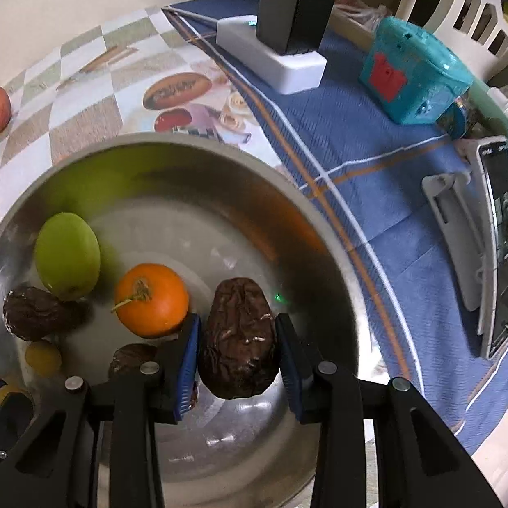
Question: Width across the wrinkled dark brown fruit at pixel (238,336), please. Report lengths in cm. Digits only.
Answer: 3.1

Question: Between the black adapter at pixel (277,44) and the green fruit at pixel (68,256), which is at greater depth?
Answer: black adapter

